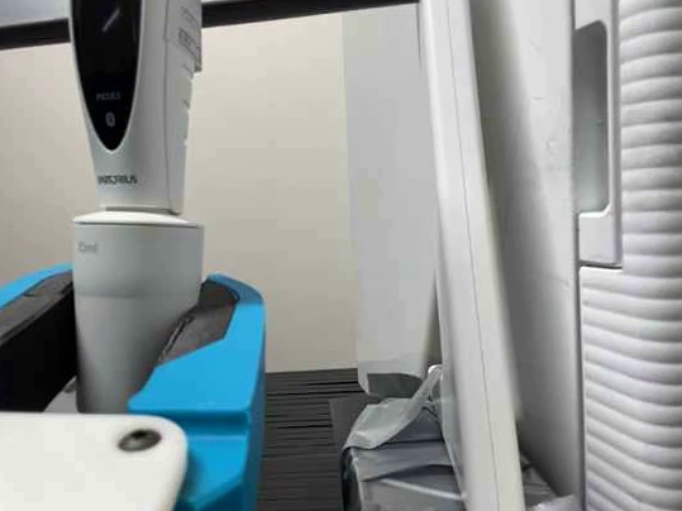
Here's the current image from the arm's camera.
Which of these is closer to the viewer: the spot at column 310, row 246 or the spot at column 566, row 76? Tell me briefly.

The spot at column 566, row 76, it seems.

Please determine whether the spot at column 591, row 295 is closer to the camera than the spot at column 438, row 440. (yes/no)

Yes.

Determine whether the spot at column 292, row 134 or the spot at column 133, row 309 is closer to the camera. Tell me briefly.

The spot at column 133, row 309 is closer.

